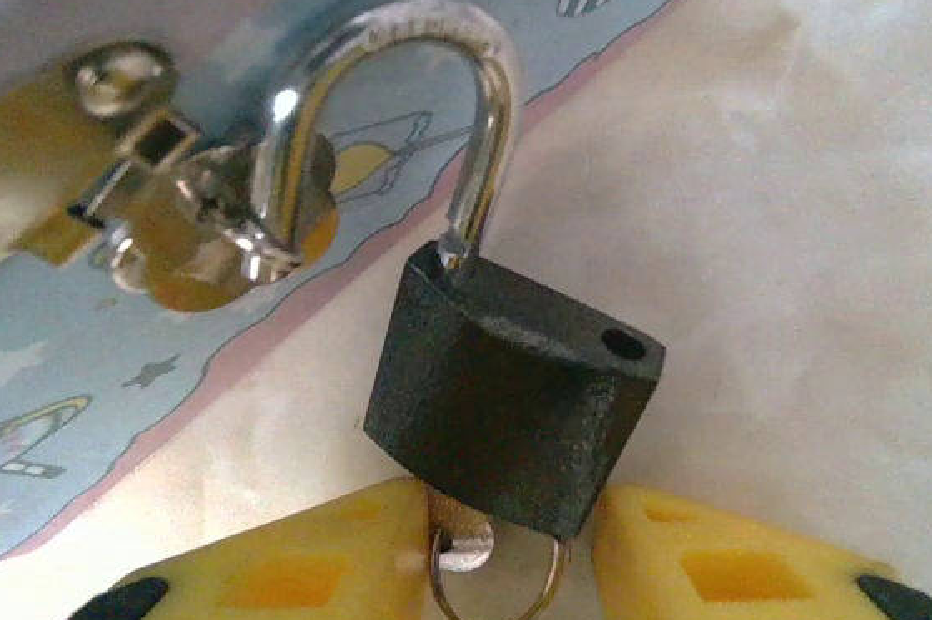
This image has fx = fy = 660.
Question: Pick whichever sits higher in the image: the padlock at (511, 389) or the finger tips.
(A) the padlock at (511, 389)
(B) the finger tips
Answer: (A) the padlock at (511, 389)

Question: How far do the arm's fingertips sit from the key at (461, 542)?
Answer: 0.9 cm

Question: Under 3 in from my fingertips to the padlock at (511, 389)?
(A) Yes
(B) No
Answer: (A) Yes

